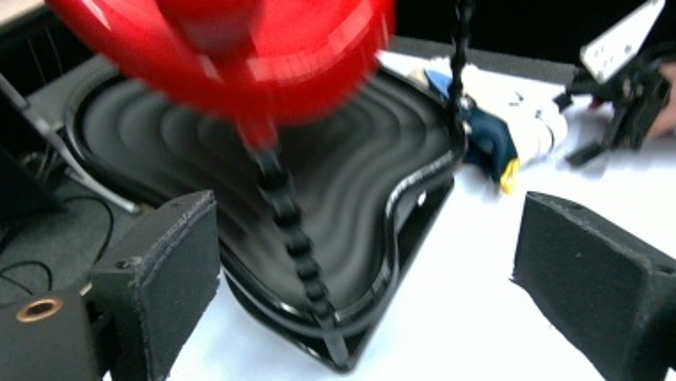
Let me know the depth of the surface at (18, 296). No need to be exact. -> Around 54 in.
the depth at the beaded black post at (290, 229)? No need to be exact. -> Depth: 8 in.
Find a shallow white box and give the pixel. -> I can't see the shallow white box here.
